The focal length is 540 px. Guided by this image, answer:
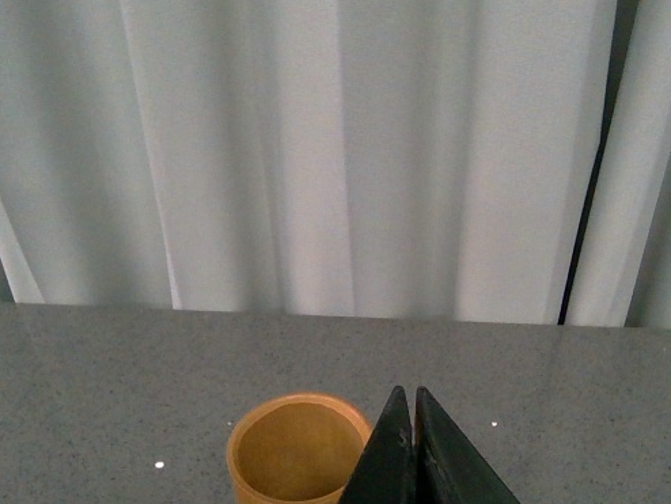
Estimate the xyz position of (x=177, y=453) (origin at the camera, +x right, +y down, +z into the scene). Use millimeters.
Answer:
(-131, 167, 444)

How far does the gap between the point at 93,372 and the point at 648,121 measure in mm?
585

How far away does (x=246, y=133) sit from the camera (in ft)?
1.832

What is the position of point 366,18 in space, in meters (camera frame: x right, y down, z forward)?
(0.026, -0.199, 0.471)

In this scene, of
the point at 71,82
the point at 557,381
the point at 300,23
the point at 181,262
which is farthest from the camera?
the point at 181,262

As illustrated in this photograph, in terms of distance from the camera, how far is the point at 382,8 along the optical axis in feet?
1.547

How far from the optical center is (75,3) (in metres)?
0.519

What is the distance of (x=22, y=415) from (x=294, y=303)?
0.294 m

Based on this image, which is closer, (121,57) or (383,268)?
(121,57)

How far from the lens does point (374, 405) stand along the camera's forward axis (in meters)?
0.488

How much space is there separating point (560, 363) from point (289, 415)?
0.338 meters

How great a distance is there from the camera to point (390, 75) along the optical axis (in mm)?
500

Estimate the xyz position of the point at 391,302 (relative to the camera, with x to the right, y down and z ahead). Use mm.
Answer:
(66, 59, 626)

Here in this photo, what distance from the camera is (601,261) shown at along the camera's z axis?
0.563 m

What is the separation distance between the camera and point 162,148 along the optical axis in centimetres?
54.7

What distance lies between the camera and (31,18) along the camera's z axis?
1.715ft

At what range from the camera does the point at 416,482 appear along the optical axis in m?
0.076

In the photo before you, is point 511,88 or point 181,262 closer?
point 511,88

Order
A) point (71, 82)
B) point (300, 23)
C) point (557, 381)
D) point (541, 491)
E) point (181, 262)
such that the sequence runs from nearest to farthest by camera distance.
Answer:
1. point (541, 491)
2. point (300, 23)
3. point (557, 381)
4. point (71, 82)
5. point (181, 262)

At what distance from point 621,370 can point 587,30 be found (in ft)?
1.048

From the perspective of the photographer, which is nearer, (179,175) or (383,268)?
(179,175)

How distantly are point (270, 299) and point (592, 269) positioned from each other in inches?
14.51

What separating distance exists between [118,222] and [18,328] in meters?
0.163
